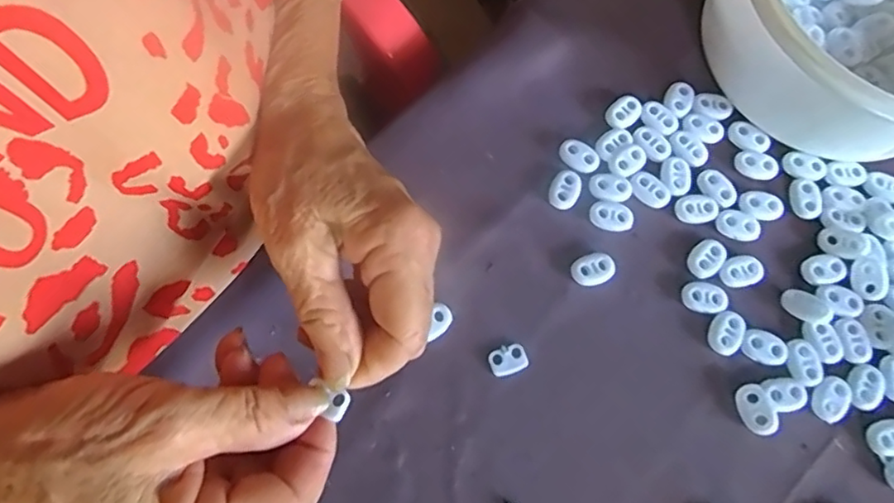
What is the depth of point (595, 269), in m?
0.31
